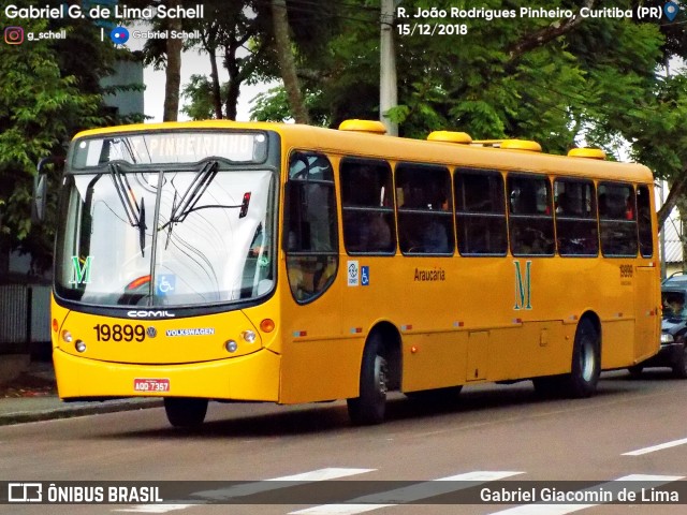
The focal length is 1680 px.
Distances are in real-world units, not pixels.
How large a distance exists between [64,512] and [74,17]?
14462mm

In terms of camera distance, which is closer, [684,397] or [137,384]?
[137,384]

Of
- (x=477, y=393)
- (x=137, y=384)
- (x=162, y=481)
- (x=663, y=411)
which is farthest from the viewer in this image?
(x=477, y=393)

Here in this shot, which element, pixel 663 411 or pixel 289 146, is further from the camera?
pixel 663 411

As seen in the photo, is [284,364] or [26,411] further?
[26,411]

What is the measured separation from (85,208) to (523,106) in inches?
672

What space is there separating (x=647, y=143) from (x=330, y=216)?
847 inches

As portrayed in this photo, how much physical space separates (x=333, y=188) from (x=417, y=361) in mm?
2479

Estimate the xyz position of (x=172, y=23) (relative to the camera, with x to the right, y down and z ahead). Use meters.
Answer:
(-2.56, -3.51, 25.22)

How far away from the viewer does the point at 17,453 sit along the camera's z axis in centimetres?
1507

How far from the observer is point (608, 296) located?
23.2m

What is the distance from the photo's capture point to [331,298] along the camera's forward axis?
16719mm

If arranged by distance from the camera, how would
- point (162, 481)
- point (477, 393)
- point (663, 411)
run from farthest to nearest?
point (477, 393), point (663, 411), point (162, 481)

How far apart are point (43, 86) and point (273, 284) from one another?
841 cm

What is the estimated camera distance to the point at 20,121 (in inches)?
902

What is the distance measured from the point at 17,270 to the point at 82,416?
10.2 meters

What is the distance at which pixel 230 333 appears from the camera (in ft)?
51.7

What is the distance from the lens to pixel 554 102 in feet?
109

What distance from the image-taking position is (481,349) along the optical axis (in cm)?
1980

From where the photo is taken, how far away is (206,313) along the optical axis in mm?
15773

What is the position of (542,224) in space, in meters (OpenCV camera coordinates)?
(2.54, -0.42, 21.47)

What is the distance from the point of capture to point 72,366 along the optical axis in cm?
1634

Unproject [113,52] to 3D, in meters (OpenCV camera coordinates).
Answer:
(-3.40, -3.03, 24.86)
